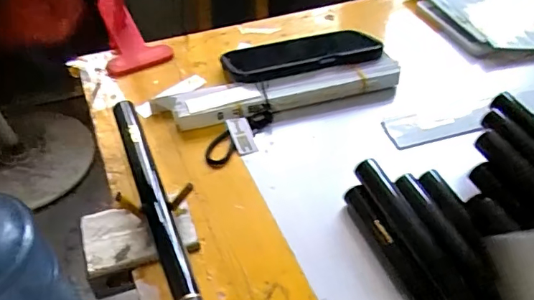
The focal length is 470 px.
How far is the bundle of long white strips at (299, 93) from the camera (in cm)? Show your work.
Edges: (173, 114), (399, 67)
True size: about 22.9 cm
Apparent size = sqrt((399 - 173)^2 + (114 - 67)^2) = 231 px
Depth = focal length * true size / apparent size = 470 * 22.9 / 231 = 46.6 cm
